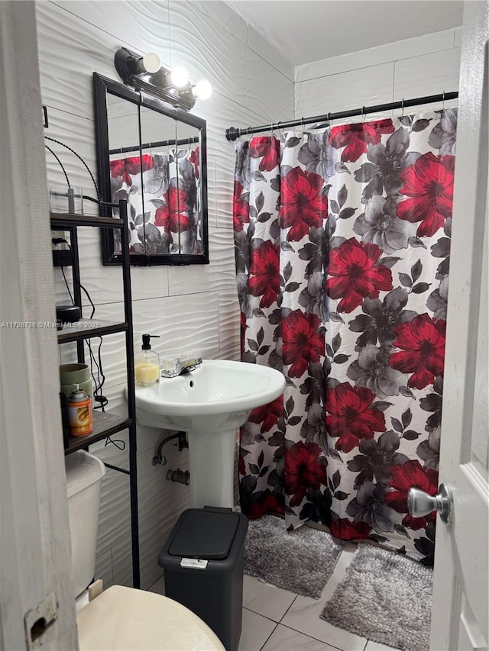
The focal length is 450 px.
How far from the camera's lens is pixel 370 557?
6.63 ft

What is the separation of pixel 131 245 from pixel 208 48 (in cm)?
101

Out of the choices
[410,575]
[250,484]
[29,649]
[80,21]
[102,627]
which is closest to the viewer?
[29,649]

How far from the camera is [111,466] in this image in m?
1.48

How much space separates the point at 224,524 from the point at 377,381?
92cm

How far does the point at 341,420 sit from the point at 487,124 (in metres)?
1.63

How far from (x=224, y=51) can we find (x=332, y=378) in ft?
5.30

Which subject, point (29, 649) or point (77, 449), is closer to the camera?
point (29, 649)

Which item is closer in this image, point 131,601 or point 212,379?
point 131,601

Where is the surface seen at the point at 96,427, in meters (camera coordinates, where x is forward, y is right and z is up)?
(1.33, -0.44, -0.30)

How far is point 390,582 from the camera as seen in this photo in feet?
6.09

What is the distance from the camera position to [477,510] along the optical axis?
636 millimetres

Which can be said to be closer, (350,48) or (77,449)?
(77,449)

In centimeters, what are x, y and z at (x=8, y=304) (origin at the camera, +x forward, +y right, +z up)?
(44, -23, 2)

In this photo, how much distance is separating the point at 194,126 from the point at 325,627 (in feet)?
6.77

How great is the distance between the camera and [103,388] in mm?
1593

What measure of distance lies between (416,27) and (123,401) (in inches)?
93.1

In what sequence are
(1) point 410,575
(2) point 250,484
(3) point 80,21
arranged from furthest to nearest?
1. (2) point 250,484
2. (1) point 410,575
3. (3) point 80,21

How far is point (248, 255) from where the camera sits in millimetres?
2203

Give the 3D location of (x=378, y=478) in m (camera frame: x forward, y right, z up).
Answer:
(2.08, 0.62, -0.71)

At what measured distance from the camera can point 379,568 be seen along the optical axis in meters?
1.94

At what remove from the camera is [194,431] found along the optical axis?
5.39 feet

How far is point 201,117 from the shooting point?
6.53 feet
